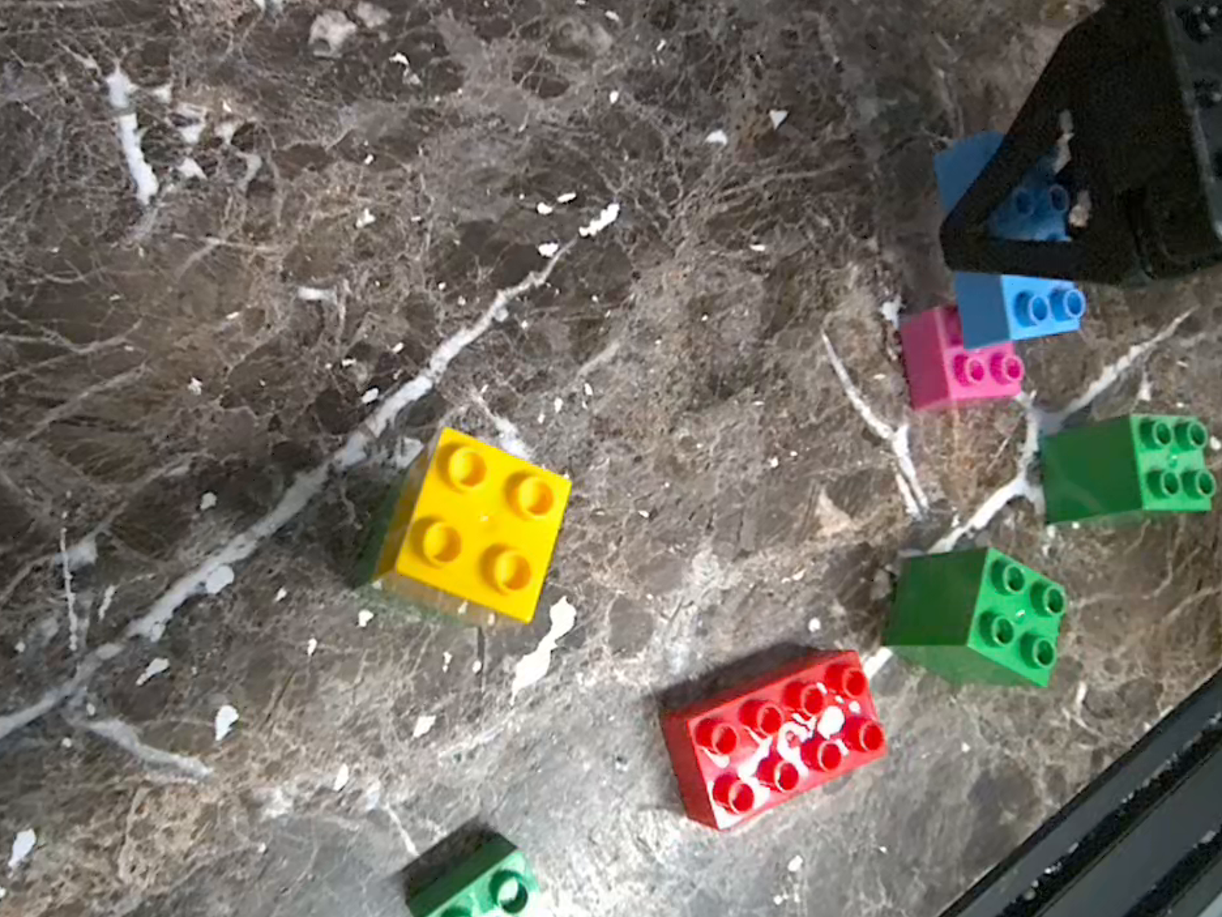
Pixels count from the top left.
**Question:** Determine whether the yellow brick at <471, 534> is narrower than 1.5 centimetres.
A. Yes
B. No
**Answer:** B. No

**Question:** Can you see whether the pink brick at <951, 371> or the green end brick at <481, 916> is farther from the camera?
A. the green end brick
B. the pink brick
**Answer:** B. the pink brick

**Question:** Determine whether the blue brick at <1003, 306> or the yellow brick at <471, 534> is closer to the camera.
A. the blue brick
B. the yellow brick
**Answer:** B. the yellow brick

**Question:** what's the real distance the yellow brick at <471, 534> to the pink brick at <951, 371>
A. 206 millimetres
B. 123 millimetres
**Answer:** A. 206 millimetres

